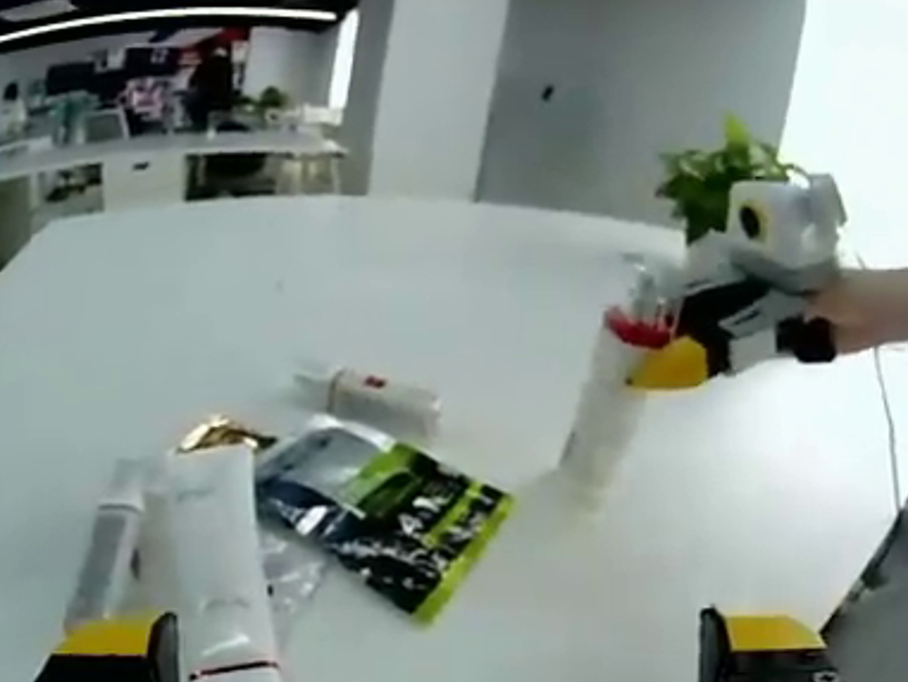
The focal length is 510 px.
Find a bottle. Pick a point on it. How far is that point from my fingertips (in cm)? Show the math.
Where the fingertips would meet: pixel (414, 596), depth ≈ 12.4 cm
Bottle: pixel (361, 397), depth ≈ 37.2 cm
Forward = object depth - fingertip depth = 37.2 - 12.4 = 24.8 cm
Right of the fingertips ≈ -4.4 cm
Down from the fingertips ≈ -5.4 cm
Distance = √(forward² + right² + down²) = √(24.8² + (-4.4)² + (-5.4)²) = 25.8 cm
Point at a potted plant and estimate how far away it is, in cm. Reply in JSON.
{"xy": [699, 177], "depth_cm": 87.8}
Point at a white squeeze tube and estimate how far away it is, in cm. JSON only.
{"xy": [208, 518], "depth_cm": 24.2}
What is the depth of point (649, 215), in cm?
249.7
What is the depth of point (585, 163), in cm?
275.7
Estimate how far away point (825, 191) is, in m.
0.22
